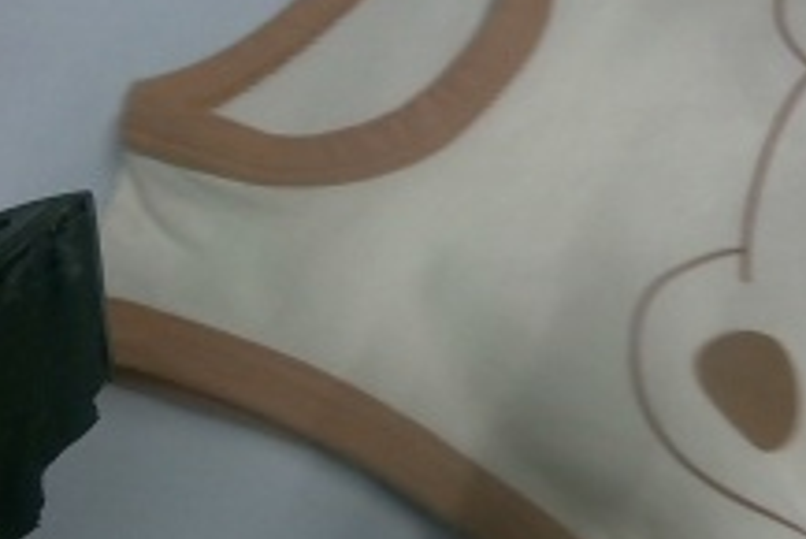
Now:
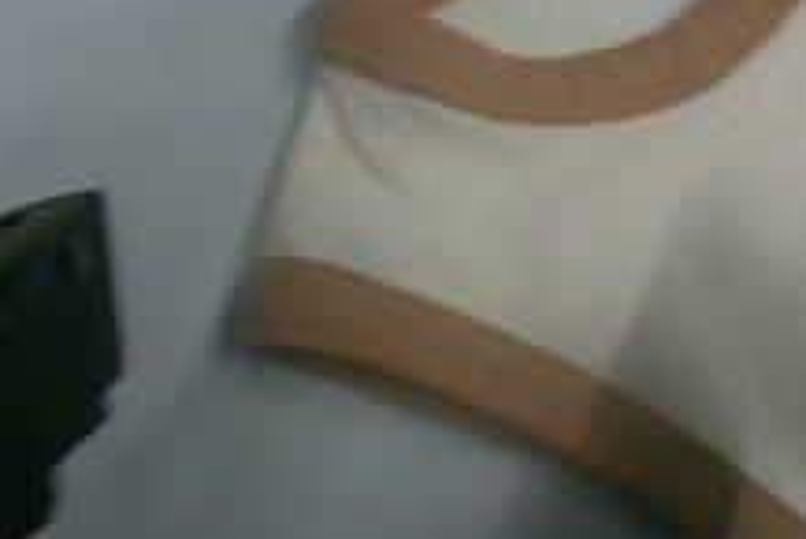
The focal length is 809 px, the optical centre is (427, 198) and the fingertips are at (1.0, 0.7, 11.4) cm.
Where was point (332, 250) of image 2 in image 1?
[128, 291]
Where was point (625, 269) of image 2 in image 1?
[361, 293]
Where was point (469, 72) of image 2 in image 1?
[242, 150]
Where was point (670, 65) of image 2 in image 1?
[405, 134]
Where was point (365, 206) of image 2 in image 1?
[158, 256]
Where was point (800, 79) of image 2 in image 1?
[511, 139]
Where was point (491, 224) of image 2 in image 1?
[256, 265]
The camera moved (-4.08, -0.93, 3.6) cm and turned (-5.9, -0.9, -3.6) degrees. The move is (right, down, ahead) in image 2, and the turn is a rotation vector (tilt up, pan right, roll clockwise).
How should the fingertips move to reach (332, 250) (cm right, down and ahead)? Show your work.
In image 1: (128, 291)
Lens distortion: small
Corrected for the turn = (128, 291) rotated by (5.9, 0.9, 3.6) degrees = (141, 189)
Disparity in x = 141 - 332 = -191 px
Pixels from centre = 141 - 427 = -286 px
Depth = (focal length · move right - pixels from centre · move ahead) / disparity = (809 · (-4.08) - (-286) · 3.6) / (-191) = (-3300.72 - (-1029.6)) / (-191) = -2271.12 / (-191) = 11.9 cm
Right of the camera = (x - centre x) · depth / focal length = (332 - 427) · 11.9 / 809 = -1.4 cm
Down from the camera = (y - centre y) · depth / focal length = (250 - 198) · 11.9 / 809 = 0.8 cm
Offset = (right, down, depth) - fingertips = (-1.4, 0.8, 11.9) - (1.0, 0.7, 11.4) = (-2.4, 0.1, 0.5) cm
Between the fingers? maybe
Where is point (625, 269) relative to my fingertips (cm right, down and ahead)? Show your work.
In image 1: (361, 293)
Lens distortion: small
Corrected for the turn = (361, 293) rotated by (5.9, 0.9, 3.6) degrees = (371, 205)
Disparity in x = 371 - 625 = -254 px
Pixels from centre = 371 - 427 = -56 px
Depth = (focal length · move right - pixels from centre · move ahead) / disparity = (809 · (-4.08) - (-56) · 3.6) / (-254) = (-3300.72 - (-201.6)) / (-254) = -3099.12 / (-254) = 12.2 cm
Right of the camera = (x - centre x) · depth / focal length = (625 - 427) · 12.2 / 809 = 3.0 cm
Down from the camera = (y - centre y) · depth / focal length = (269 - 198) · 12.2 / 809 = 1.1 cm
Offset = (right, down, depth) - fingertips = (3.0, 1.1, 12.2) - (1.0, 0.7, 11.4) = (2.0, 0.4, 0.8) cm
Between the fingers? maybe
